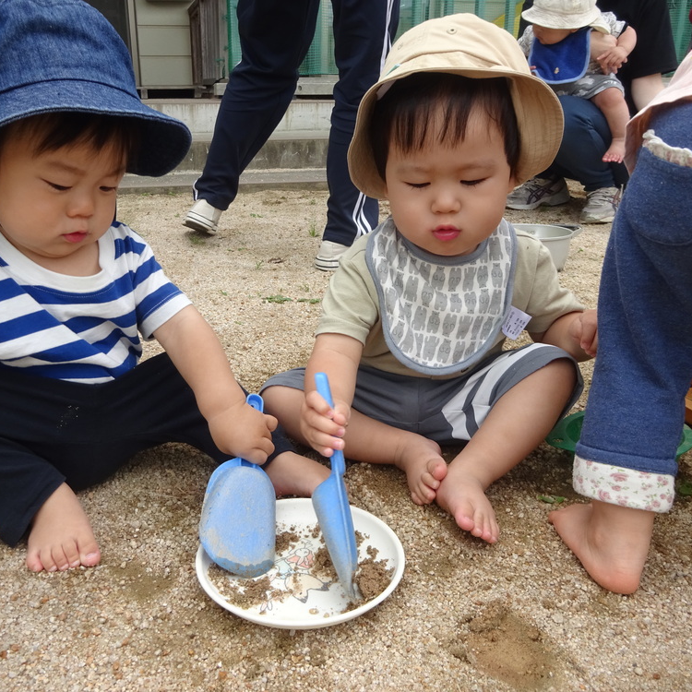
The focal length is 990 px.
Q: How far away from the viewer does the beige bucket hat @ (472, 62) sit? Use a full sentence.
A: The beige bucket hat @ (472, 62) sits 92.6 cm from the camera.
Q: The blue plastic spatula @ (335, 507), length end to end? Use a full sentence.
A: At its longest, the blue plastic spatula @ (335, 507) measures roughly 18.9 cm.
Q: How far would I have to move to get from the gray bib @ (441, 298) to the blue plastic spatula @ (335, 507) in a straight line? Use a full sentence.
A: The straight-line distance between the gray bib @ (441, 298) and the blue plastic spatula @ (335, 507) is 30.1 cm.
